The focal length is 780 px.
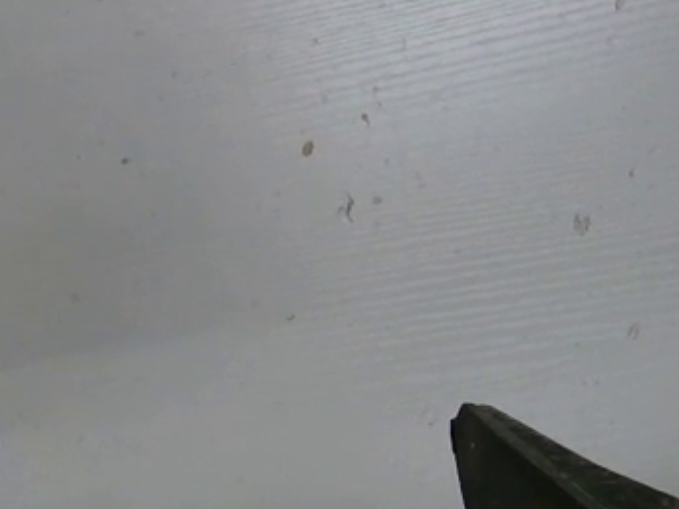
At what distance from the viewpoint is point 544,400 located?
1.004 ft

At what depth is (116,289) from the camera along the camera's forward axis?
29.4 cm

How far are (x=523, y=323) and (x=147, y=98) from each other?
0.550ft

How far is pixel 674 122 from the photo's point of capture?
1.035 ft

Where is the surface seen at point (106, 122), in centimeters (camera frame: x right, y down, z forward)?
(-9.0, -5.1, 29.7)

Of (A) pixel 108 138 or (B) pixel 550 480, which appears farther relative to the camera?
(A) pixel 108 138

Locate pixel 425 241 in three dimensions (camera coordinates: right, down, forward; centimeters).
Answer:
(3.2, -0.4, 30.5)

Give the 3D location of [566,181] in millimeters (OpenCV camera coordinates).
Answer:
(85, -27, 311)

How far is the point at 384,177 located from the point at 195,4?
0.320 feet

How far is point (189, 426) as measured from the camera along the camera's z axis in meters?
0.29

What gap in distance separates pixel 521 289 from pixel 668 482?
0.311 feet

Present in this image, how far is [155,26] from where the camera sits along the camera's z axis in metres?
0.30

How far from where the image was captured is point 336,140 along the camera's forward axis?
0.30m

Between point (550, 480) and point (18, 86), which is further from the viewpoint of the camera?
point (18, 86)

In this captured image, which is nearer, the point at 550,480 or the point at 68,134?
the point at 550,480

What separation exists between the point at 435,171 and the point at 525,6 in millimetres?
70

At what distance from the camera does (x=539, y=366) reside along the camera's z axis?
0.31m

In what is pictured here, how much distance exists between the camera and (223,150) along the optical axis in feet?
0.98

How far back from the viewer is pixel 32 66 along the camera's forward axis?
0.30m

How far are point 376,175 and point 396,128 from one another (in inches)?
0.77

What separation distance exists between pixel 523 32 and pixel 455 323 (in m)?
0.11
